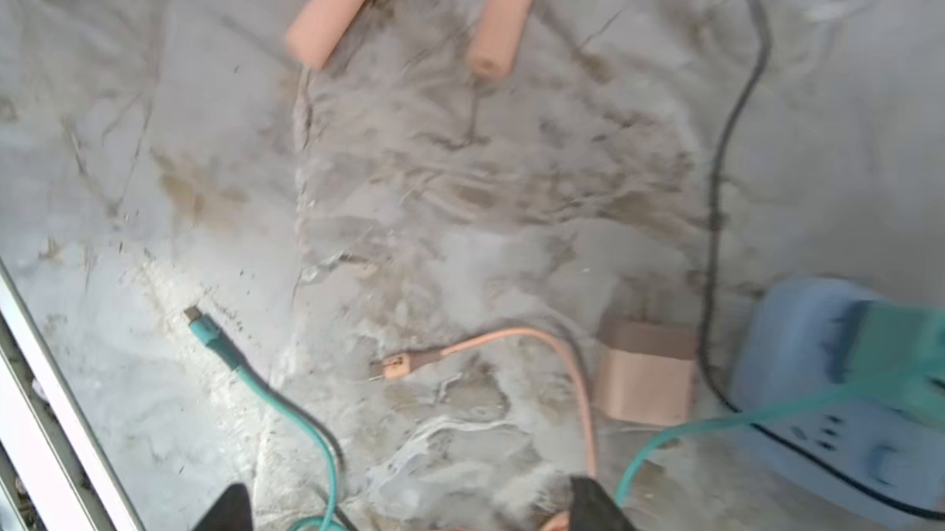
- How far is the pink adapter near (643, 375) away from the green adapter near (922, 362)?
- 0.106 m
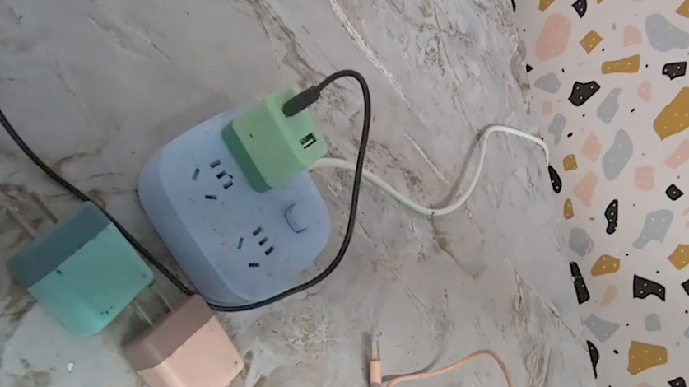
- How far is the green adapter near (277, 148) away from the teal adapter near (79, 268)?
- 0.109 m
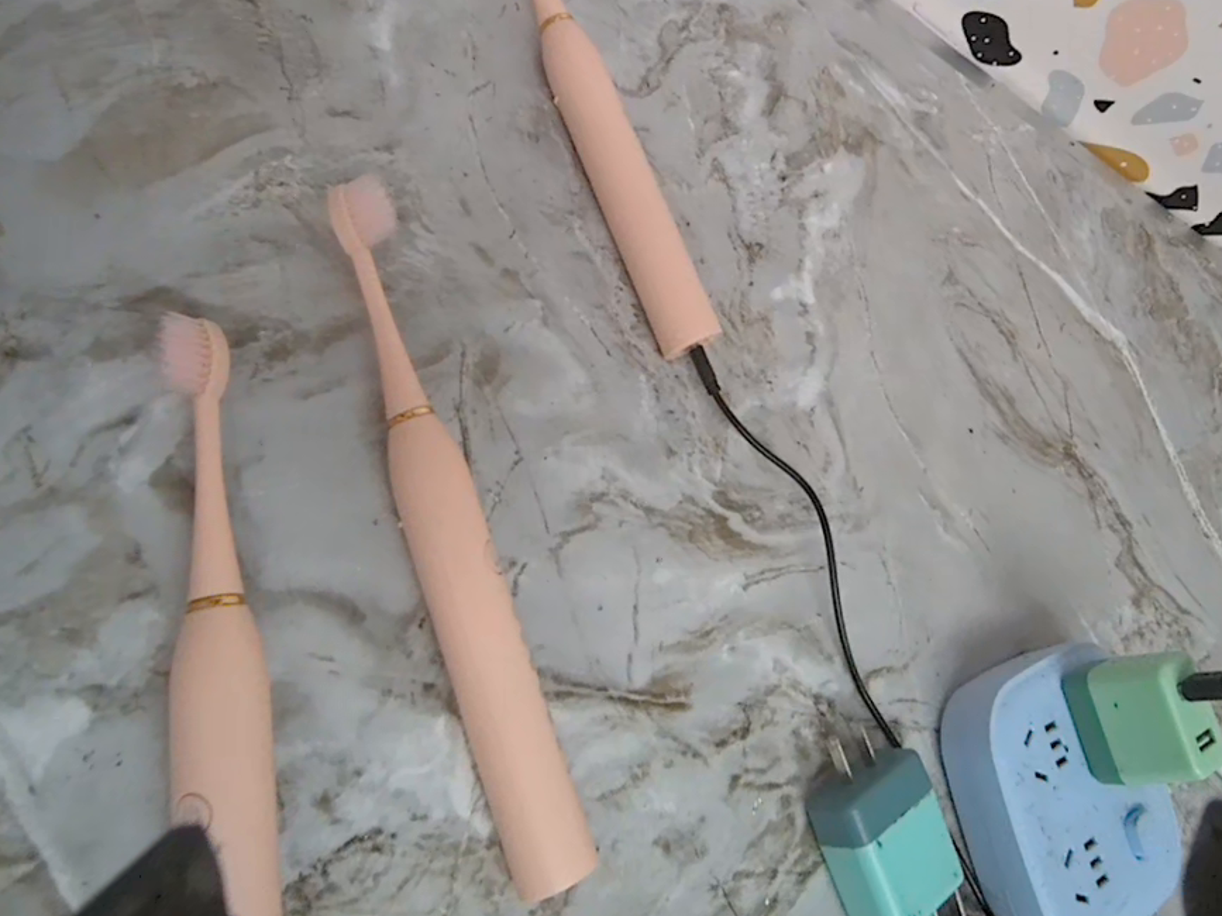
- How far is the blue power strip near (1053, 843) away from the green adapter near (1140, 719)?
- 0.054 m
